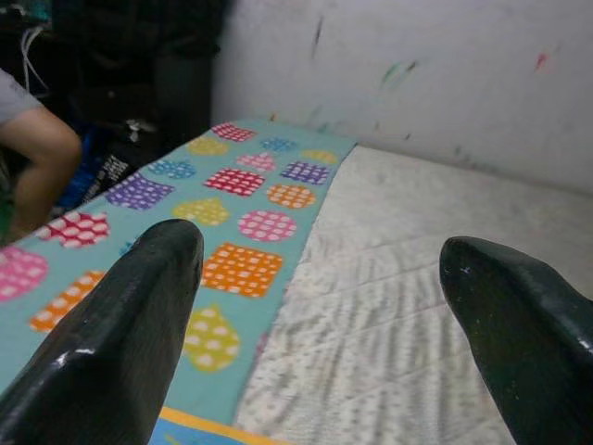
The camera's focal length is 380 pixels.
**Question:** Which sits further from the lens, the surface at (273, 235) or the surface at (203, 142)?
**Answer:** That would be the surface at (203, 142).

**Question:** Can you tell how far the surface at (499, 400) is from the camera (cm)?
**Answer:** Around 7.8 centimetres.

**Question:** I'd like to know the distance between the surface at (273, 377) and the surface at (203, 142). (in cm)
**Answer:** It comes to 85.4 centimetres.

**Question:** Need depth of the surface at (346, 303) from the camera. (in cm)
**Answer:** 63.7 centimetres or so.

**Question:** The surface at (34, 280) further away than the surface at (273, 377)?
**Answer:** Yes.

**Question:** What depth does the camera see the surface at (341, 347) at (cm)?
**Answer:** About 55.2 centimetres.

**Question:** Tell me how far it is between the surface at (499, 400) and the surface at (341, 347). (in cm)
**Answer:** Roughly 49.5 centimetres in a straight line.

